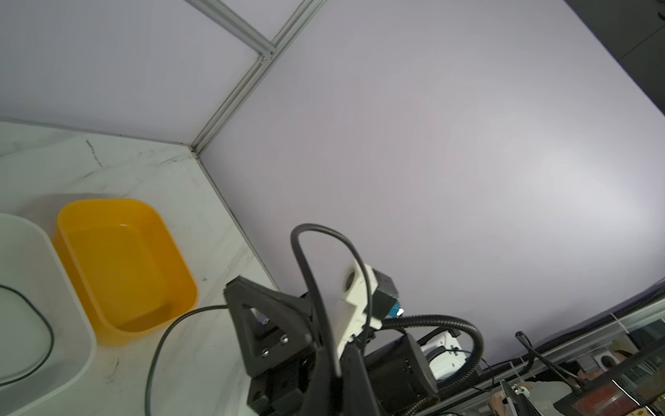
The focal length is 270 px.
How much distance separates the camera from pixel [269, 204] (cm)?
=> 87.6 cm
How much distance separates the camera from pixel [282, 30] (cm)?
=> 77.2 cm
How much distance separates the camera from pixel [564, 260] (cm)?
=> 60.1 cm
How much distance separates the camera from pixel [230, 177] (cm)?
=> 92.0 cm
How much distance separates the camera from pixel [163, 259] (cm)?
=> 56.8 cm
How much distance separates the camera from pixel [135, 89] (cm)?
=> 65.9 cm
